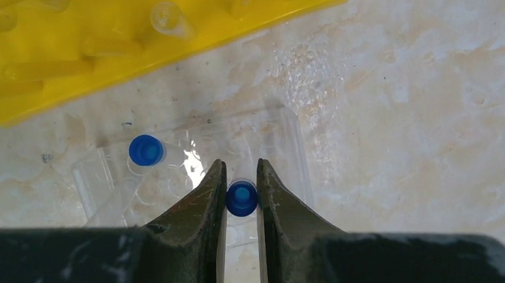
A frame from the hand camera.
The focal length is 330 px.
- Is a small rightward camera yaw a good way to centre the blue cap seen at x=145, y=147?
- no
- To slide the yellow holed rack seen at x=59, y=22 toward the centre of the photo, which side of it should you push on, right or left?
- left
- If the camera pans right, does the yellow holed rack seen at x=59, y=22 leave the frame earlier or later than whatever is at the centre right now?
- earlier
